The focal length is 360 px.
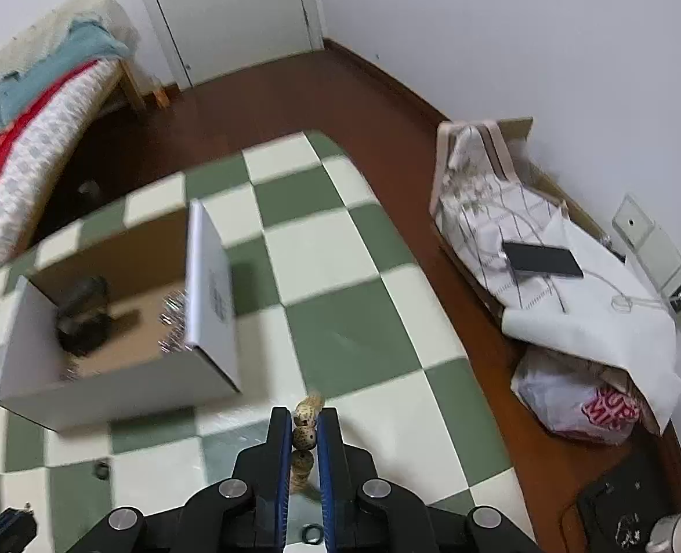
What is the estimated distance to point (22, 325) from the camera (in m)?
0.20

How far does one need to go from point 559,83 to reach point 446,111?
567 mm

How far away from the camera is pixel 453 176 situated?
64.6cm

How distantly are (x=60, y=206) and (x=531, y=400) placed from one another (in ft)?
6.18

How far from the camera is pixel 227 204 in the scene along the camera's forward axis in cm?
34.4

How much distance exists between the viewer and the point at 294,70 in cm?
179.3

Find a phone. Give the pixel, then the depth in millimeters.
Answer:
(541, 261), 560 millimeters

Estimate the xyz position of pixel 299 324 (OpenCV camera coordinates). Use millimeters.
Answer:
(-29, 34, 250)

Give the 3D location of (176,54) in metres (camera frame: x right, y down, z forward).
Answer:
(-0.936, -1.403, 1.709)

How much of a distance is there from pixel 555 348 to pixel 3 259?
3.149 ft

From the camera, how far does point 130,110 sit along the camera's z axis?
1.82 metres

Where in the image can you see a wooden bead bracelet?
(306, 435)

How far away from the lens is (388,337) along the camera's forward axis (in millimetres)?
237

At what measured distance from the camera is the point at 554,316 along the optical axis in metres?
0.47

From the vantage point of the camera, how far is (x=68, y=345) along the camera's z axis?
23.7 cm

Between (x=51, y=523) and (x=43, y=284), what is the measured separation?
20.7 cm

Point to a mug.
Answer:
(674, 534)

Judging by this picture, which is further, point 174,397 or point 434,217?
point 434,217

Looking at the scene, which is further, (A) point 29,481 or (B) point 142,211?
(B) point 142,211
